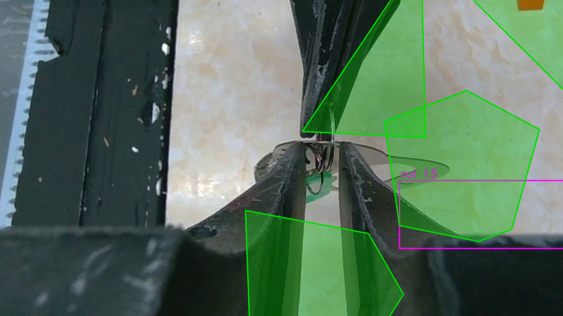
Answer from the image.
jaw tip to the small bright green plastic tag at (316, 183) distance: 12 mm
